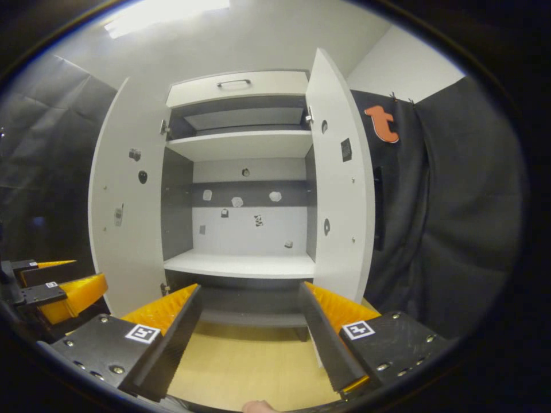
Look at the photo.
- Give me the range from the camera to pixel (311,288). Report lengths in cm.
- 13 cm
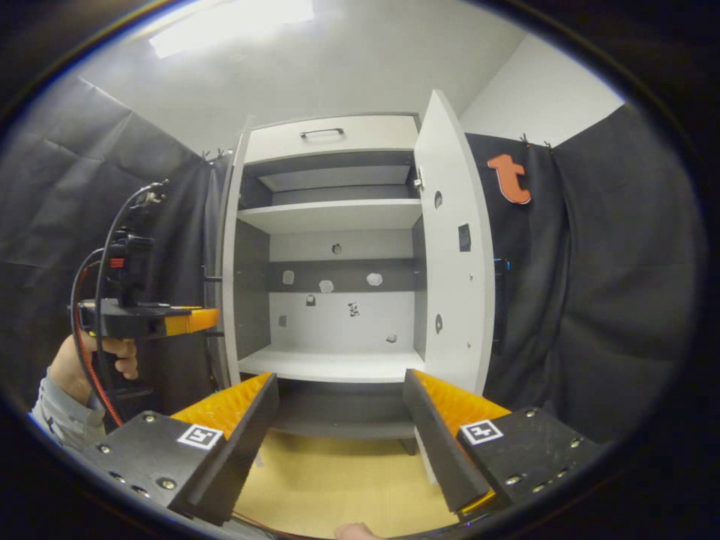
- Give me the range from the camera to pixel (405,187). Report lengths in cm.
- 64 cm
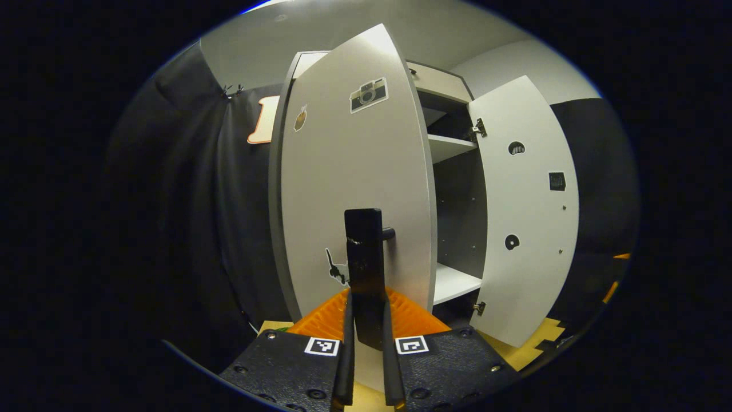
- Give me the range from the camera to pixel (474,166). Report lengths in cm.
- 45 cm
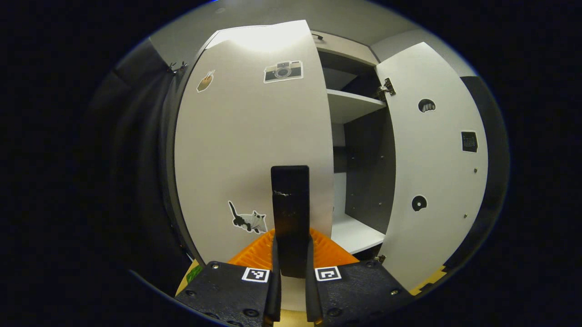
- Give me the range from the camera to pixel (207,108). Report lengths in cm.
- 17 cm
